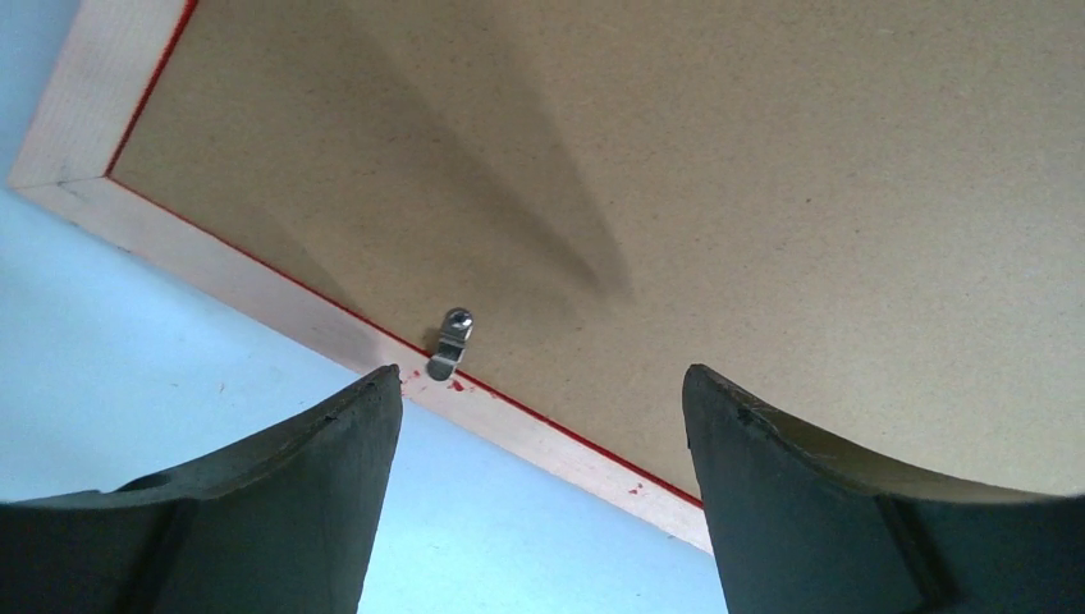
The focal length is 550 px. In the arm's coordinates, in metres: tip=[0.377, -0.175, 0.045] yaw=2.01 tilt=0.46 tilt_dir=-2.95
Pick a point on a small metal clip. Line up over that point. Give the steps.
Small metal clip: pixel (457, 325)
Where the gripper would land: (532, 341)
Gap right in the picture: about -0.023 m
Gap up in the picture: about 0.008 m
Picture right, in the arm's axes = (cos(yaw), sin(yaw)) = (cos(2.01), sin(2.01)) = (-0.425, 0.905)
Picture up, in the arm's axes = (-sin(yaw), cos(yaw)) = (-0.905, -0.425)
Move = gap right * picture right + gap up * picture up = -0.023 * (-0.425, 0.905) + 0.008 * (-0.905, -0.425) = (0.003, -0.024) m
Goal = tip + move = (0.377, -0.175) + (0.003, -0.024) = (0.380, -0.199) m
Length of the move = sqrt(0.003^2 + (-0.024)^2) = 0.024 m
Lined up before moving (within 0.02 m)? 0.024 >= 0.02, so no
